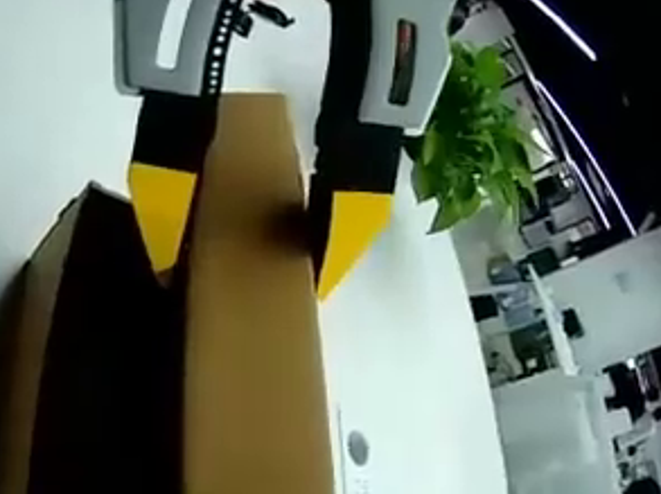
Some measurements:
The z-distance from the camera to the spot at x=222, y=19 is 13.5 cm.
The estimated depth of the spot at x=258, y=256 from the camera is 16.3 cm.
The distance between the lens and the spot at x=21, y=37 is 36.8 cm.
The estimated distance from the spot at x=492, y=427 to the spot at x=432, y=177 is 55.2 cm.
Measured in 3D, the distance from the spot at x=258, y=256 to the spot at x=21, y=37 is 40.5 cm.
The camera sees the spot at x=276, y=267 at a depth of 16.1 cm.
